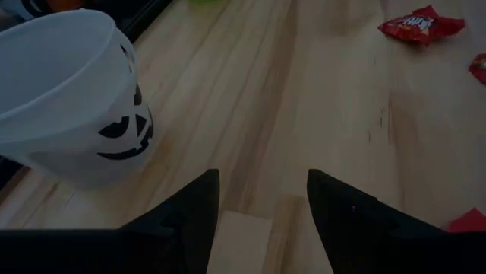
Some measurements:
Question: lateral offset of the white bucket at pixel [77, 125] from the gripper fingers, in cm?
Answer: Left 13 centimeters

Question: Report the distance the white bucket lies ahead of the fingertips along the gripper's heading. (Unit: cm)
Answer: 7 centimeters

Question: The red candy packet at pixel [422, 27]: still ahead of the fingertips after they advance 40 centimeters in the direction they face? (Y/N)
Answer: N

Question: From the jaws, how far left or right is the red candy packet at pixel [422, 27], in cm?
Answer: Right 20 centimeters

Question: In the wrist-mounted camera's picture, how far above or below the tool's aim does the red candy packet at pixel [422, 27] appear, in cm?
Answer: Up 8 centimeters

